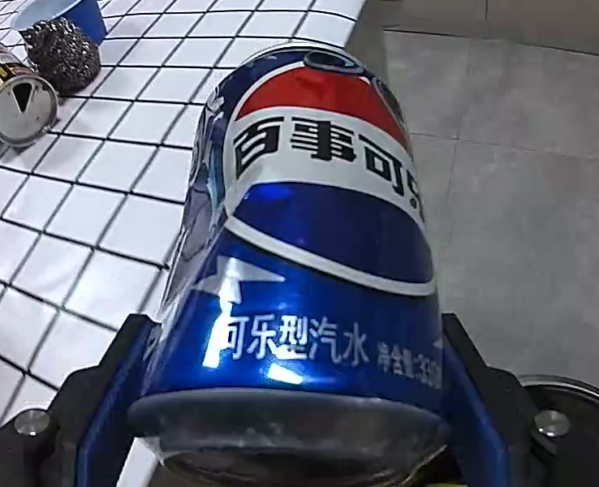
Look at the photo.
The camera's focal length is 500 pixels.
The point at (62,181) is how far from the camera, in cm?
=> Around 29.1 cm
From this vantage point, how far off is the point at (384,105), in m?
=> Around 0.122 m
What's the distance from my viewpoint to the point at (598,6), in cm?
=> Around 133.9 cm
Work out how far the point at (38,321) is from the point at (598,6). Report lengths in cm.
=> Around 180.8 cm
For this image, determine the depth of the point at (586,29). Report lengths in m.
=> Around 1.435 m
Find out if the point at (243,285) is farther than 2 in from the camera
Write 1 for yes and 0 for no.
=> 1
